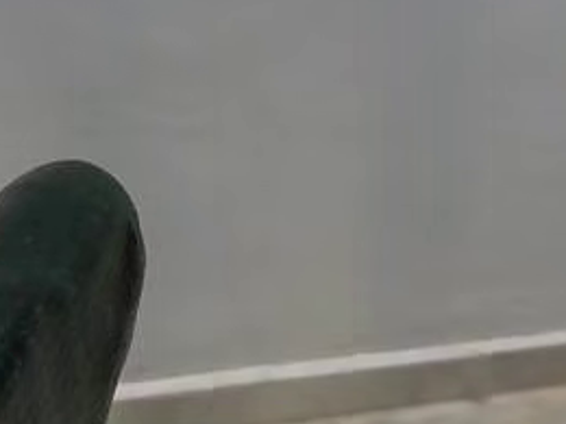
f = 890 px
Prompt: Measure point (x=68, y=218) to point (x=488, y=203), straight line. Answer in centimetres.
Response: Roughly 77.1 centimeters in a straight line.

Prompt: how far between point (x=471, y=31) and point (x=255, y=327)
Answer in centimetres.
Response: The distance is about 37.3 centimeters.

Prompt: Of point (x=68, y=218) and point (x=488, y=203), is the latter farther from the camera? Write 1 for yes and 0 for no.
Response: 1

